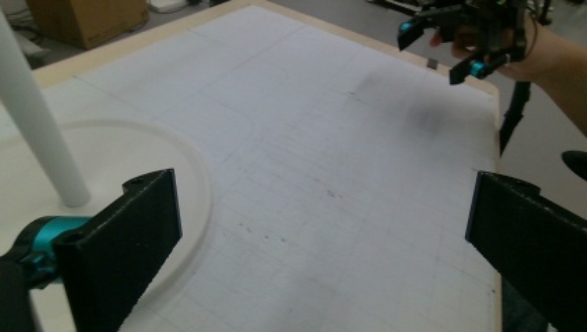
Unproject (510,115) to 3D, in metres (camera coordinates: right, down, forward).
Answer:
(0.336, -0.079, 0.463)

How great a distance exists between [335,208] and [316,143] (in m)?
0.093

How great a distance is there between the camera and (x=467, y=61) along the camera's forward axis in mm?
337

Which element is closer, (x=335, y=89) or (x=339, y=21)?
(x=335, y=89)

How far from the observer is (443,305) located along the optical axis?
0.792 feet

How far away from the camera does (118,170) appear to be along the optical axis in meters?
0.263

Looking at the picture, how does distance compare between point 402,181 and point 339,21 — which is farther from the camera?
point 339,21

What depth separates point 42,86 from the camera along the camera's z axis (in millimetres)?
341

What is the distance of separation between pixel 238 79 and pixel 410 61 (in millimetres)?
347

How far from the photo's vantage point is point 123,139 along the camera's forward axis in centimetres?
29.0

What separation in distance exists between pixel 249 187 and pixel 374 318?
15.4 cm

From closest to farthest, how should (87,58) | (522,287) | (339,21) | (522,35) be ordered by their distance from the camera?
(522,287) < (522,35) < (87,58) < (339,21)

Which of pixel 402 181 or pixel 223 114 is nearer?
pixel 402 181

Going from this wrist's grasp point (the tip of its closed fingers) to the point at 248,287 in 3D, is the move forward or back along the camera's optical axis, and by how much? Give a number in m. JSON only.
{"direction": "forward", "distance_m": 0.110}

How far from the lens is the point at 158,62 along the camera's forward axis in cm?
41.5

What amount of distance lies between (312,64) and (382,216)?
298 mm

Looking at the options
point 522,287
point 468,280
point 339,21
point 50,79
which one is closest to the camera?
point 522,287

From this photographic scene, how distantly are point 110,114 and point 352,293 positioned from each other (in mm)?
307

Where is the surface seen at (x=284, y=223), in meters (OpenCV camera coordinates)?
(-0.008, 0.051, 0.268)

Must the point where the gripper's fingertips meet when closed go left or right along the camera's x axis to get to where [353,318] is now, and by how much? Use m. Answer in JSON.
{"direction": "right", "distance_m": 0.035}

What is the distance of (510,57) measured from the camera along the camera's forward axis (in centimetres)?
32.4

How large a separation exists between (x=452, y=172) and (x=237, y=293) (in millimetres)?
286

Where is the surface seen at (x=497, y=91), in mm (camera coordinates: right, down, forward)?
(377, -137, 551)

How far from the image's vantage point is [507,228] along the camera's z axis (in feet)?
0.256

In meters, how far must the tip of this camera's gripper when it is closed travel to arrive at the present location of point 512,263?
0.062

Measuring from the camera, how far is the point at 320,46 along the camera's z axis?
550 millimetres

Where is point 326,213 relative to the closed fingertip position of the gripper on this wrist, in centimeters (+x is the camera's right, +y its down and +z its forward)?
(2.1, 3.7, 17.0)
